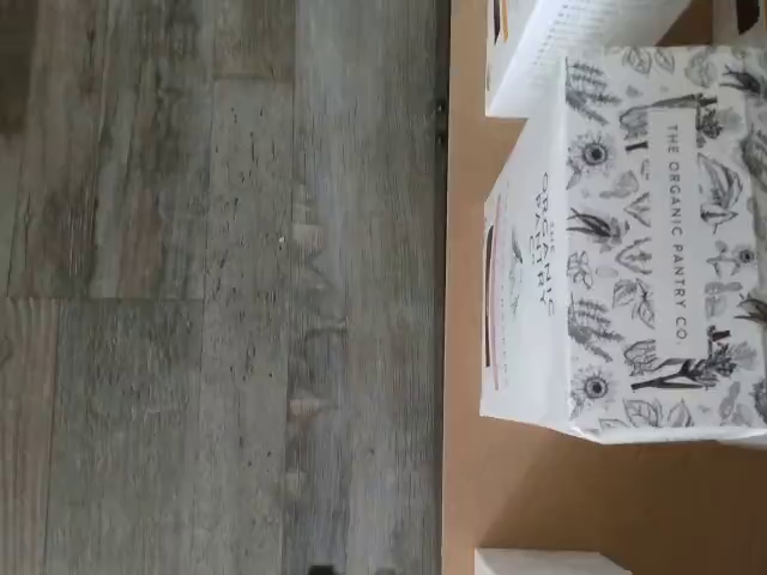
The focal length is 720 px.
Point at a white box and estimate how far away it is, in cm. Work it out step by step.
Location: (621, 262)
Edge pixels: (623, 49), (623, 441)
Span in the image = 441 - 49 = 392 px
Real span ≈ 12.1 cm
Depth = focal length * real span / span in the image = 720 * 12.1 / 392 = 22.2 cm
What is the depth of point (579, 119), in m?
0.226
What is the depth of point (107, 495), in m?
0.446
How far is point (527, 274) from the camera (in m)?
0.264
